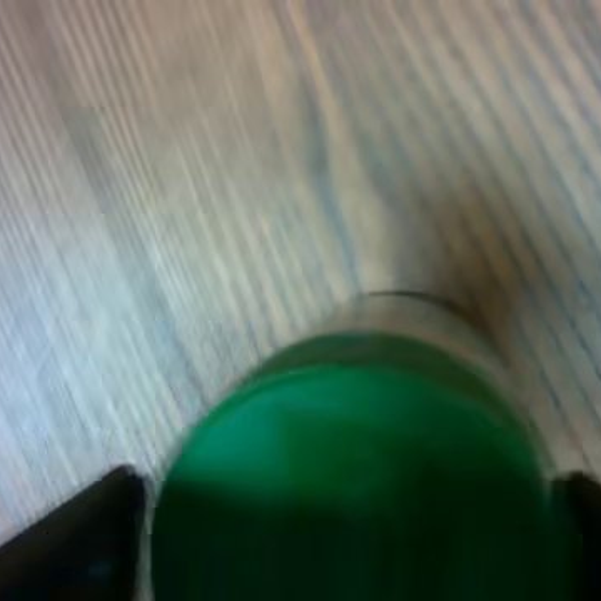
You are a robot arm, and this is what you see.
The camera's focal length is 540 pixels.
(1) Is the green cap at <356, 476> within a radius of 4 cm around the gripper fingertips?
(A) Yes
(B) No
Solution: A
